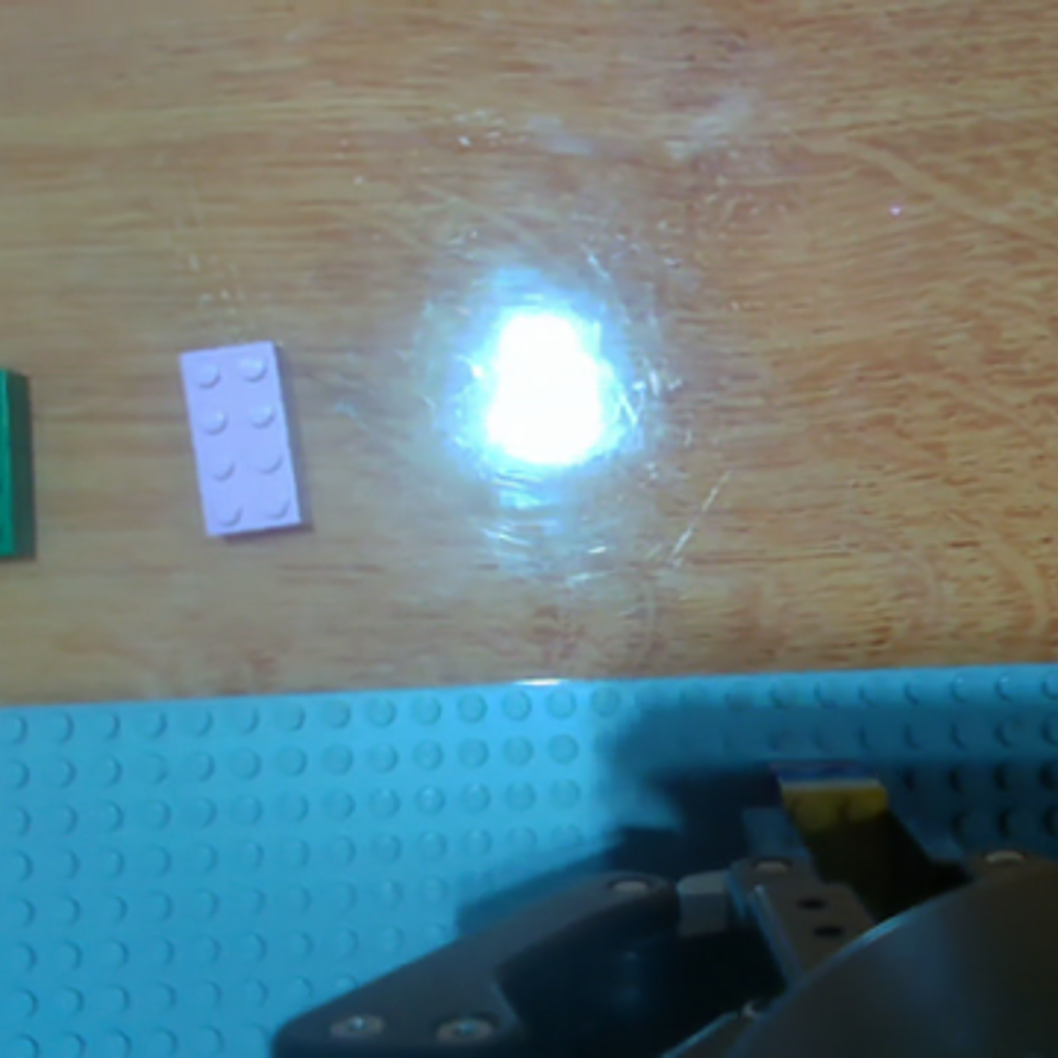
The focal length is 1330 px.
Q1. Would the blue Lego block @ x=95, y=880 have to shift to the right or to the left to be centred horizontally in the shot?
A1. right

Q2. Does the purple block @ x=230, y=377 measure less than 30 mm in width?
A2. yep

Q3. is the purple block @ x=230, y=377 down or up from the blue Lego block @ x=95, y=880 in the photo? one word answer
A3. up

